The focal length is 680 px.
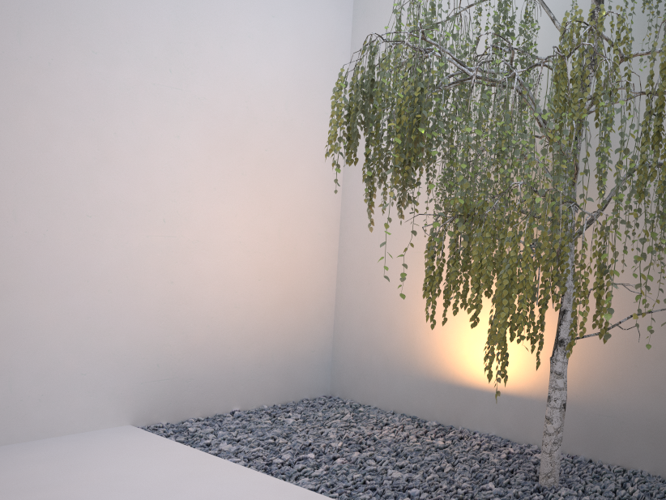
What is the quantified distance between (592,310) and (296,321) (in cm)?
228

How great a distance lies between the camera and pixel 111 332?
4426 mm

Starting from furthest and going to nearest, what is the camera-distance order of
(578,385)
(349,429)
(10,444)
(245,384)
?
(245,384) > (349,429) > (10,444) > (578,385)

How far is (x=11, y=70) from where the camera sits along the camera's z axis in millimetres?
4086

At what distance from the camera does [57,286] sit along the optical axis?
13.9ft

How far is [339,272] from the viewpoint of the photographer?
5.43 m

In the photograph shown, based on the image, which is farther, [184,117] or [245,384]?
[245,384]

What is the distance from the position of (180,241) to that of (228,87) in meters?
1.03

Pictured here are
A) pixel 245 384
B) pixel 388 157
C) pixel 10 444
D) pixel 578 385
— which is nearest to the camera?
pixel 388 157

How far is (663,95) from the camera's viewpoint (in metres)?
2.42

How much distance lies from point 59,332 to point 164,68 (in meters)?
1.60

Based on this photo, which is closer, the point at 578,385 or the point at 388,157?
the point at 388,157

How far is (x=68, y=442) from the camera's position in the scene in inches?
163

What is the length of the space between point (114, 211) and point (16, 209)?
1.53 ft

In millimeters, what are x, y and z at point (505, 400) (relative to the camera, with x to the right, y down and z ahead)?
(1073, 953, 4183)

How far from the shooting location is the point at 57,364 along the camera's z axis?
4.25 meters

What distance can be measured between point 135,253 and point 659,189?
313cm

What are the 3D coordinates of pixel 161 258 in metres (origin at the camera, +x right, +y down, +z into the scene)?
(-0.98, 0.06, 4.59)

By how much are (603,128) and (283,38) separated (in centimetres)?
313

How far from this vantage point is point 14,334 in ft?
13.5

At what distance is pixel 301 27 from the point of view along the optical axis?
5.16 m

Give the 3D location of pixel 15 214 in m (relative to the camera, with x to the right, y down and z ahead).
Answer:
(-1.53, -0.16, 4.12)

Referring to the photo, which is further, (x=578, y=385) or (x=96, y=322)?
(x=96, y=322)
